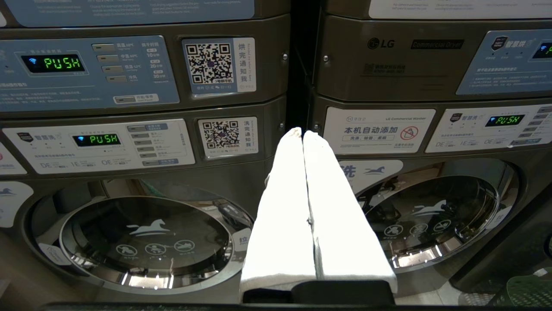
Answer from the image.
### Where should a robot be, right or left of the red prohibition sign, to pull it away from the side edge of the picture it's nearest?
left

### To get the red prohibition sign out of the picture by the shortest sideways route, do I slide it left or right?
right

